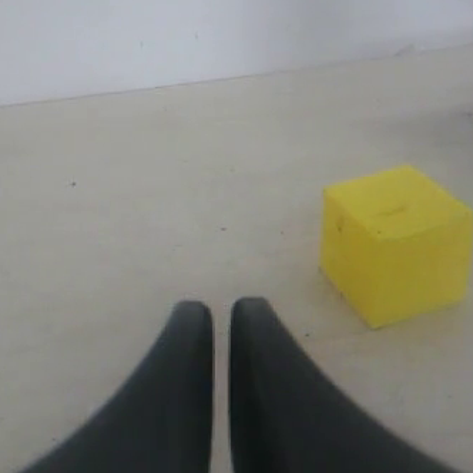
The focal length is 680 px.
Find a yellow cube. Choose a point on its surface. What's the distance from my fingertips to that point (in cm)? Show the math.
Where the fingertips would meet: at (212, 351), depth ~ 12.1 cm
Yellow cube: at (396, 232), depth ~ 36.2 cm
Ahead = object depth - fingertip depth = 36.2 - 12.1 = 24.1 cm
Right of the fingertips ~ 9.7 cm
Down from the fingertips ~ -0.6 cm
Total distance = sqrt(ahead**2 + right**2 + down**2) = sqrt(24.1**2 + 9.7**2 + (-0.6)**2) = 26.0 cm
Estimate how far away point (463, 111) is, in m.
0.604
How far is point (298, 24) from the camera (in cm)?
67.8
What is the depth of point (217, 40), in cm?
66.9
